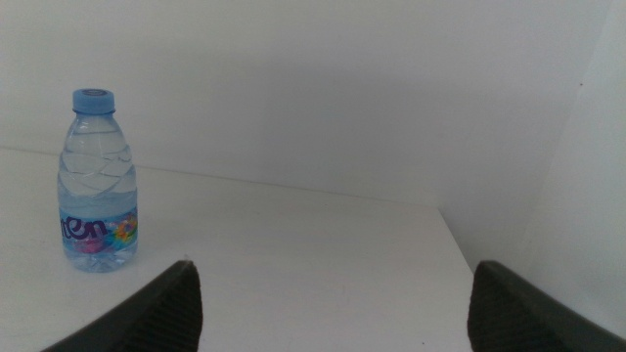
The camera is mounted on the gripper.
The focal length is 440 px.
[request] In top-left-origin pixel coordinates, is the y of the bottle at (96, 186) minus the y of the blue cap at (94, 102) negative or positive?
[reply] Positive.
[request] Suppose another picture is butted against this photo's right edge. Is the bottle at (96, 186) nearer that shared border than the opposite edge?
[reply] No.
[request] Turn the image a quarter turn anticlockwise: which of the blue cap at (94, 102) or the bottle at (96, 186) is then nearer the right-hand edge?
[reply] The bottle.
